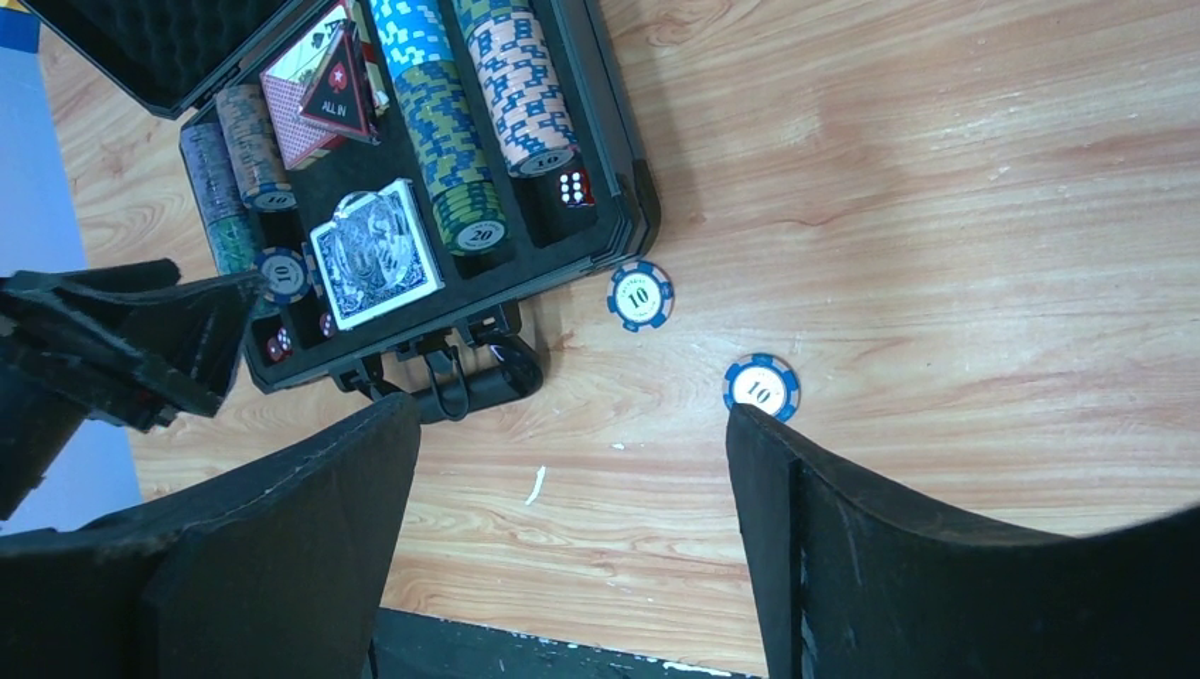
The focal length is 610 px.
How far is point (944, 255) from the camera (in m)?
0.270
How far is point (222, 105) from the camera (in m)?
0.391
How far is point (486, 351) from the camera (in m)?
0.389
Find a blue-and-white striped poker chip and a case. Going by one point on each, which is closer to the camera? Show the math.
Blue-and-white striped poker chip: at (760, 378), depth ≈ 31.5 cm
Case: at (181, 48), depth ≈ 42.0 cm
Compare the depths: 31.5 < 42.0
Answer: blue-and-white striped poker chip
